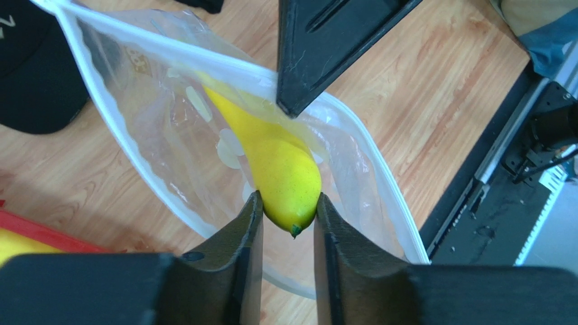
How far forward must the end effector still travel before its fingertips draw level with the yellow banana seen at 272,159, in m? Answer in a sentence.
The forward offset of the yellow banana seen at 272,159 from the gripper's fingertips along the gripper's pointing direction is 0.01 m.
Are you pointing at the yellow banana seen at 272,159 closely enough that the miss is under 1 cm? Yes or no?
No.
